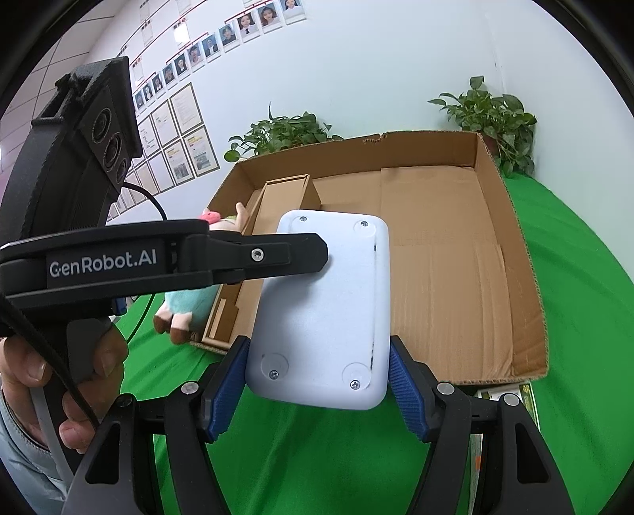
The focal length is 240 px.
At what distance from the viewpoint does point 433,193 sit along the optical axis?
0.346 metres

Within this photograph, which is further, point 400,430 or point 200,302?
point 200,302

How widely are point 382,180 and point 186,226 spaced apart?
0.393 metres

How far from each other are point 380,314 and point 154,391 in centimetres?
37.6

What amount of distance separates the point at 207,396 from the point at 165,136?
2.183 m

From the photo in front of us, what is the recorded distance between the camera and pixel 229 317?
0.975 ft

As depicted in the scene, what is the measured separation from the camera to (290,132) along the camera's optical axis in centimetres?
106.8

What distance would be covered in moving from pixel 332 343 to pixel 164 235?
81mm

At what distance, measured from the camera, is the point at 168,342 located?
0.370 meters

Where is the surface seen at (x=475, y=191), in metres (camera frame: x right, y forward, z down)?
(0.257, 0.322, -0.139)

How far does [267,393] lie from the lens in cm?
10.1

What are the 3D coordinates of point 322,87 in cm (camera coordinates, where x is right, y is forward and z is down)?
(2.8, 101.0, -99.8)

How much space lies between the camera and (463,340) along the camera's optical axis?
8.95 inches

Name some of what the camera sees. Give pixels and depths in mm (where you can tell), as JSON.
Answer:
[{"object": "cardboard box", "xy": [519, 285], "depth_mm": 202}, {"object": "green-printed carton", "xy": [528, 397]}]

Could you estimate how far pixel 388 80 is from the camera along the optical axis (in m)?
0.888

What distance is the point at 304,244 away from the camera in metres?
0.106

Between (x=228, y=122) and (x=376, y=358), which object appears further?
(x=228, y=122)

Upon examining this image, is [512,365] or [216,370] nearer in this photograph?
[216,370]
